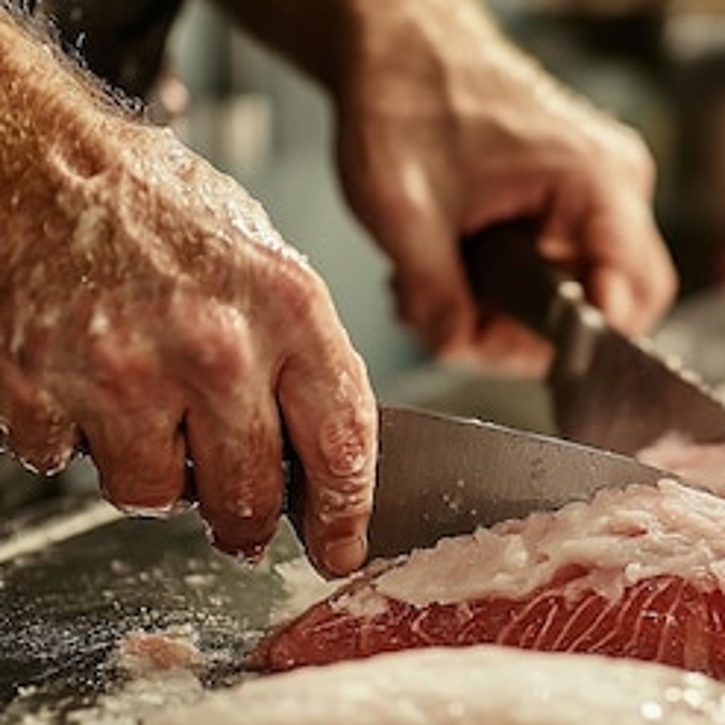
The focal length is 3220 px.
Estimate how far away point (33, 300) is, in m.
0.995
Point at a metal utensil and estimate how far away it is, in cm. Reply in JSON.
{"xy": [406, 468], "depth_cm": 108.8}
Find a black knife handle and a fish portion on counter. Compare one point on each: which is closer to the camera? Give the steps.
Black knife handle: at (515, 274), depth ≈ 142.8 cm
Fish portion on counter: at (697, 597), depth ≈ 103.8 cm
Comparison: 103.8 < 142.8
Closer: fish portion on counter
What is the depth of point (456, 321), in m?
1.474
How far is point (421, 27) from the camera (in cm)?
151.6
